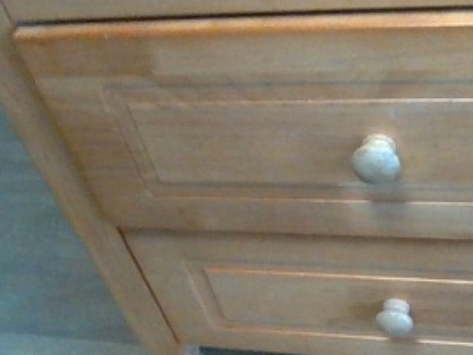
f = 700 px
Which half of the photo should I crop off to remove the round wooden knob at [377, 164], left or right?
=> right
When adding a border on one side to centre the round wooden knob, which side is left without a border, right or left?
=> left
